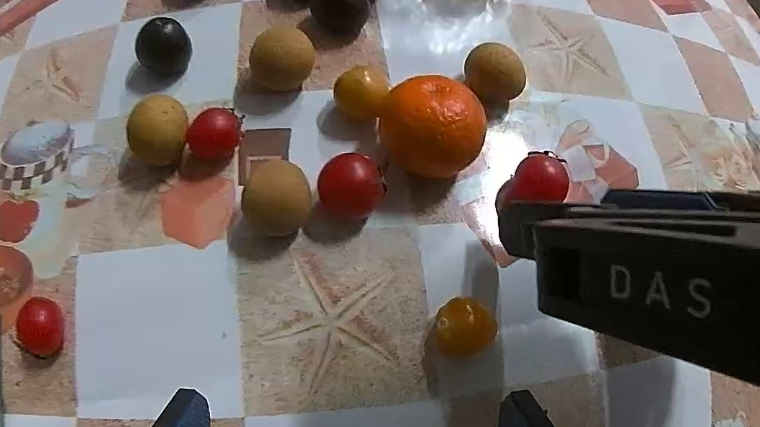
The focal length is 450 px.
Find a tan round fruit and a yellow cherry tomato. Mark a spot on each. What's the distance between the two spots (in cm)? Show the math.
Tan round fruit: pixel (278, 195), depth ~ 14.0 cm
Yellow cherry tomato: pixel (466, 324), depth ~ 13.8 cm
Difference across the image ~ 7.3 cm
Depth difference = 14.0 - 13.8 = 0.2 cm
Distance = sqrt(difference across the image**2 + depth difference**2) = sqrt(7.3**2 + 0.2**2) = 7.3 cm
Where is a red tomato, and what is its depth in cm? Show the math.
Position in the image: (350, 185)
Edge pixels: (328, 161), (373, 210)
Span in the image = sqrt((373 - 328)**2 + (210 - 161)**2) = 67 px
Real span ~ 2.2 cm
Depth = focal length * real span / span in the image = 450 * 2.2 / 67 = 14.8 cm
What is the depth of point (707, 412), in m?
0.148
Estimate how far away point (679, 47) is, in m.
0.204
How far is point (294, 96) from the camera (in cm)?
17.3
